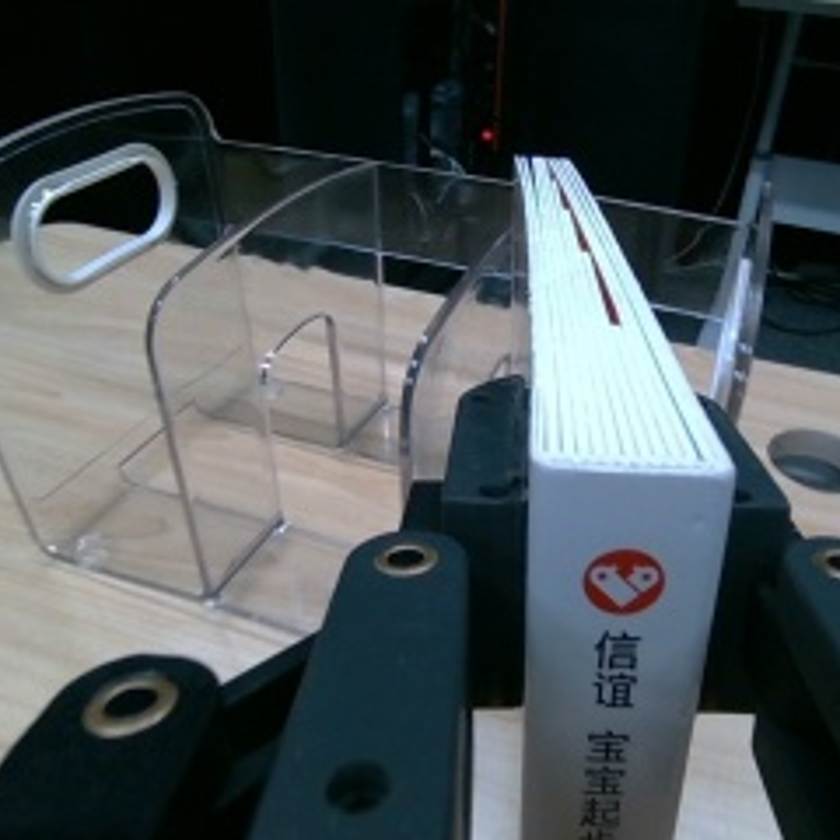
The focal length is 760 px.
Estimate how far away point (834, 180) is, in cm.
158.6
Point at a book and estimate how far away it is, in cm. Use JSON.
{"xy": [617, 509], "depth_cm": 7.2}
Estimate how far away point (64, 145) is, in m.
0.259
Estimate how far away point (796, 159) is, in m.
1.599
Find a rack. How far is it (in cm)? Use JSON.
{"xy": [218, 351], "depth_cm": 24.4}
